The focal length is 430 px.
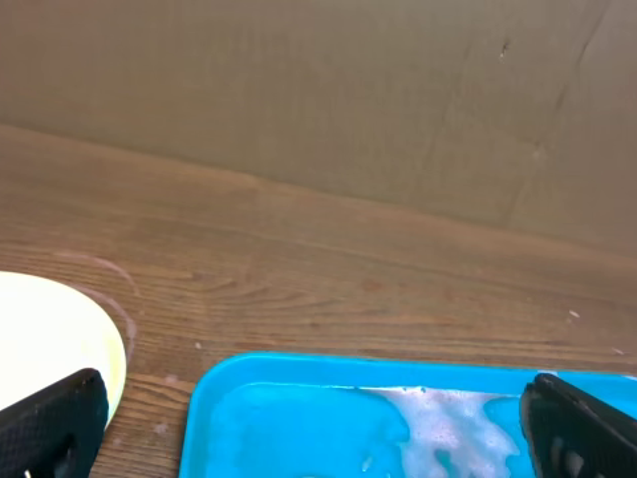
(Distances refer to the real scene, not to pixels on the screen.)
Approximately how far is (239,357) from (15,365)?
13.9 centimetres

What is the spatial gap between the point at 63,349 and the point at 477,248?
1.570ft

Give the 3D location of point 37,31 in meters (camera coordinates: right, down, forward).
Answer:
(-0.356, -0.263, 0.540)

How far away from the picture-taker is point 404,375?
325 mm

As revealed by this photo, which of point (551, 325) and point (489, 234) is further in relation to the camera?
point (489, 234)

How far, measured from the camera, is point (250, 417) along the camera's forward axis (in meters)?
0.27

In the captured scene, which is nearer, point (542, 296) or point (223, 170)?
point (542, 296)

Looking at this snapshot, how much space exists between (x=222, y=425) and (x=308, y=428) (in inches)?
2.15

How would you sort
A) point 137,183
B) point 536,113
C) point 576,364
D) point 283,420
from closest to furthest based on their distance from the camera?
1. point 283,420
2. point 576,364
3. point 137,183
4. point 536,113

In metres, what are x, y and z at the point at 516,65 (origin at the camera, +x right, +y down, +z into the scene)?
(0.255, -0.222, 0.551)

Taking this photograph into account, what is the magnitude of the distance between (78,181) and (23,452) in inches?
19.30

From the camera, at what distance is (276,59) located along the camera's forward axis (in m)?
0.55

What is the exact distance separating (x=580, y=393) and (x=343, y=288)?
0.34m

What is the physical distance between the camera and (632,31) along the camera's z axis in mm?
530

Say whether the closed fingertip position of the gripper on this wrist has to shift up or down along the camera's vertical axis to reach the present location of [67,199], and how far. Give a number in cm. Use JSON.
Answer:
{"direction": "up", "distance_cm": 7.5}

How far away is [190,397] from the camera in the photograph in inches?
11.02

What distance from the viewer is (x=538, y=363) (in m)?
0.39

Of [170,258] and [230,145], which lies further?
[230,145]

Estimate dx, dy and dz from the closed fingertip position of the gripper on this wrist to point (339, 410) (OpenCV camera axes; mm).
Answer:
(15, 84, 199)

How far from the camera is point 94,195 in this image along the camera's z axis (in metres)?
0.47

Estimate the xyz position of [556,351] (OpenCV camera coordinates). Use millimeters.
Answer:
(230, 108, 413)

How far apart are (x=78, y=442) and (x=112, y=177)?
493mm

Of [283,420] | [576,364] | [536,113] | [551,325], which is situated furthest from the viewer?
[536,113]

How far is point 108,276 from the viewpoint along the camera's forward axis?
36.4cm

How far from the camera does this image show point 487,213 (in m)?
0.65

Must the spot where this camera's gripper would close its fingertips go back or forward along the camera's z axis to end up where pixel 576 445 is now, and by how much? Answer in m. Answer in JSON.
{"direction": "back", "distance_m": 0.018}

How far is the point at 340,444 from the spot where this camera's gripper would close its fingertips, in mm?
202
